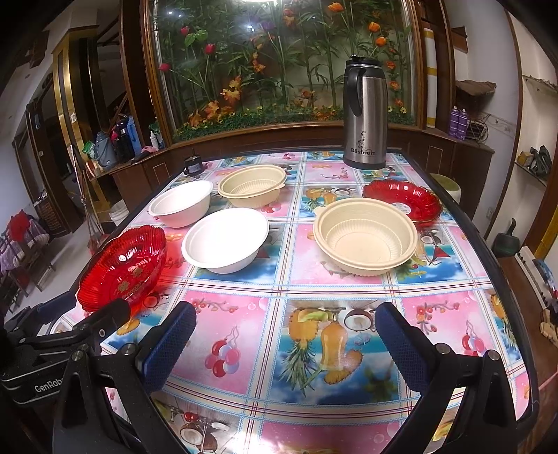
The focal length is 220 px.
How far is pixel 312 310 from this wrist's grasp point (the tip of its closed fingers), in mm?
126

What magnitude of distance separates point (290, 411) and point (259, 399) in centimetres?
3.2

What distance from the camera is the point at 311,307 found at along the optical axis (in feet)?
0.803

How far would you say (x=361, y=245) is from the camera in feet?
1.031

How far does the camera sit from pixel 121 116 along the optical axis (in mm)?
1280

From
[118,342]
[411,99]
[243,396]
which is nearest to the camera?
[243,396]

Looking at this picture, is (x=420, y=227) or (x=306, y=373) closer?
(x=306, y=373)

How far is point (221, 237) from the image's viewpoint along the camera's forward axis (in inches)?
13.62

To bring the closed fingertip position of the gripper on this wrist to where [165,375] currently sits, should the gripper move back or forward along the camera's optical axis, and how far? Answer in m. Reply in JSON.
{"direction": "back", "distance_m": 0.062}

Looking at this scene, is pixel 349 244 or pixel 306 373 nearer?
pixel 306 373

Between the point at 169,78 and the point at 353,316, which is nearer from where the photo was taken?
the point at 353,316

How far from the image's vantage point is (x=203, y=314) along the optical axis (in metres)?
0.250

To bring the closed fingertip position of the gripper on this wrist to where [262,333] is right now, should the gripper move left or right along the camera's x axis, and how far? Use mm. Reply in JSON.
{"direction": "left", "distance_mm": 26}

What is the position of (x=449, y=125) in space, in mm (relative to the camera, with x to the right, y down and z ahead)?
(1090, -760, 950)

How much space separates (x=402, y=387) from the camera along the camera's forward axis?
14.9cm

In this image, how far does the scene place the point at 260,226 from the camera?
31.5 centimetres

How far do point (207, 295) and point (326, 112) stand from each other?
4.298 ft

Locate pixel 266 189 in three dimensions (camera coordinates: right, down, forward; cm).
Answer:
(-3.3, -9.3, 38.6)

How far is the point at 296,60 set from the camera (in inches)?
38.71

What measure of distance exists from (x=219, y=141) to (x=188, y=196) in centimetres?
104.1

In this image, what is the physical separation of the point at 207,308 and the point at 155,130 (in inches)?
63.80

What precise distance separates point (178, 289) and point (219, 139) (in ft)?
4.231

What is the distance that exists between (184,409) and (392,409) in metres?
0.203

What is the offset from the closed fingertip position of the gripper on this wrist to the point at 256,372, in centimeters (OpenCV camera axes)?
(-2.9, 9.6, 5.8)

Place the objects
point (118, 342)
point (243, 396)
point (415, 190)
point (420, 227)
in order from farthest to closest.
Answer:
point (415, 190), point (420, 227), point (118, 342), point (243, 396)

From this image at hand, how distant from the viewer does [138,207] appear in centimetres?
53.6

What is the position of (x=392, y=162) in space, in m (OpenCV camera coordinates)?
(0.327, -0.236, 0.561)
